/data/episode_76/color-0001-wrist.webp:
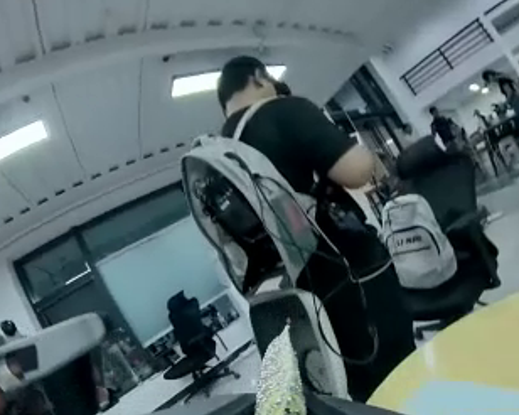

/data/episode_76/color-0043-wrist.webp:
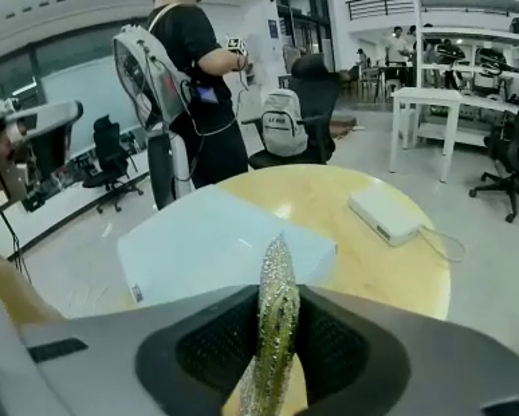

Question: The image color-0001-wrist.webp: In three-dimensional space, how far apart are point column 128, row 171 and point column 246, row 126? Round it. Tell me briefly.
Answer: About 351 centimetres.

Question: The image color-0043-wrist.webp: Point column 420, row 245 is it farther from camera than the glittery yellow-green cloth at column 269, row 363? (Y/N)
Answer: Y

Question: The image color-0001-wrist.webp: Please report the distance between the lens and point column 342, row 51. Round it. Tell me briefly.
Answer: Estimated at 343 centimetres.

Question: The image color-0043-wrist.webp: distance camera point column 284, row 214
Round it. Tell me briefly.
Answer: Estimated at 45 centimetres.

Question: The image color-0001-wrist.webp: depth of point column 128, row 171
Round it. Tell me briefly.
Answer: The camera is 365 centimetres from point column 128, row 171.

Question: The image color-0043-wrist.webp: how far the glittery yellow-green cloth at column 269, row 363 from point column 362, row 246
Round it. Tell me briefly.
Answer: About 30 centimetres.

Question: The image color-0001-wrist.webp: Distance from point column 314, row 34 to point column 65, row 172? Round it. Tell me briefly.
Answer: roughly 332 centimetres

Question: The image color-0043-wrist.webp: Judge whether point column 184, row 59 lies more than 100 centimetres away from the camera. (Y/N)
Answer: N

